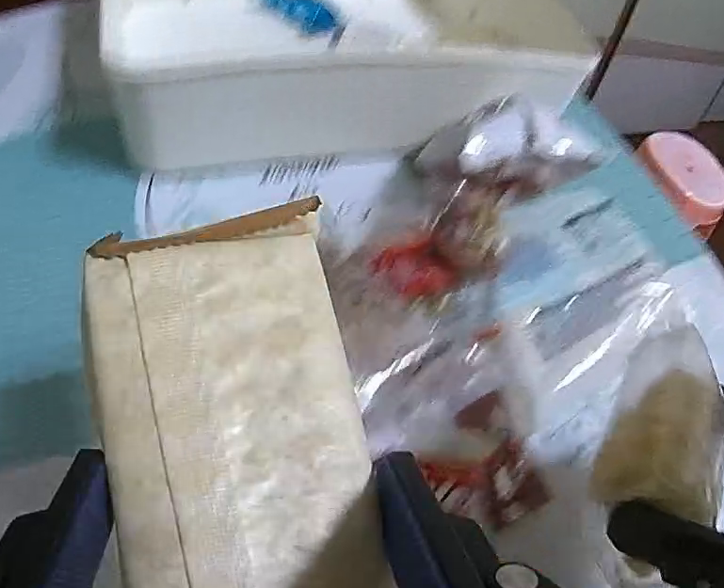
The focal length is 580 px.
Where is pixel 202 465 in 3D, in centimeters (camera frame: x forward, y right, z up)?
(10.7, -3.0, -3.4)

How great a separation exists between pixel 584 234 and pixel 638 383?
16.5cm

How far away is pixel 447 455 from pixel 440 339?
0.05 metres

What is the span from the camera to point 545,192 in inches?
13.35

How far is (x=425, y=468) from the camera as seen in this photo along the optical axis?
22.4 centimetres

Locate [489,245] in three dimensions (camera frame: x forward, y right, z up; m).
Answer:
(0.278, 0.062, 0.024)

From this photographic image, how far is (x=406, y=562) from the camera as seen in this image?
0.320 ft

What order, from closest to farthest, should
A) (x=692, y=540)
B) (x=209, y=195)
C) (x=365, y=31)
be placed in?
(x=692, y=540)
(x=209, y=195)
(x=365, y=31)

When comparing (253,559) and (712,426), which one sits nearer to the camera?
(253,559)

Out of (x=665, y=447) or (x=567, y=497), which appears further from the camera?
(x=567, y=497)

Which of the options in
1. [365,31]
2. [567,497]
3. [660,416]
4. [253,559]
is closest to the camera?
[253,559]

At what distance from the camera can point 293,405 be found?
11.7 cm

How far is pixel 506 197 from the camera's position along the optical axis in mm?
326

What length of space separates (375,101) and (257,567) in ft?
0.91

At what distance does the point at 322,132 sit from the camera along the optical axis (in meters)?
0.34

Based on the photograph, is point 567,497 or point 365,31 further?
point 365,31

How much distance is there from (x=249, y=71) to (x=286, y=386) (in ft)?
0.69

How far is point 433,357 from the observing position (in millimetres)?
234

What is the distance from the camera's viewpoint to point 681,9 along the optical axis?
1.29 meters

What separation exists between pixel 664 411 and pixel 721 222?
1820mm

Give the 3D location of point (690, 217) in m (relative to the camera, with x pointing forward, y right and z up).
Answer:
(1.105, 0.722, 0.166)

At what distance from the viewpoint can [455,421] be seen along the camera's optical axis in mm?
258

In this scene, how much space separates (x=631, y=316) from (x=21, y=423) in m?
0.31
